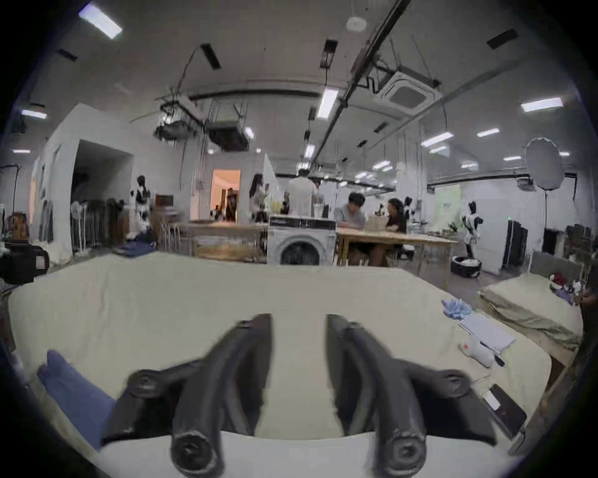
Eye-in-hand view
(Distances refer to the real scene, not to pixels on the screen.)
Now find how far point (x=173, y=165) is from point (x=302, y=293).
6.64m

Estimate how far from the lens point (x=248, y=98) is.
4.98m

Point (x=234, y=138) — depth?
4.79m

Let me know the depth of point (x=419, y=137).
5.29m

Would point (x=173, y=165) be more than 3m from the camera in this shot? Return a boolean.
True

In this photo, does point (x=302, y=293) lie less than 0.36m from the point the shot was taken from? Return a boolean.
False

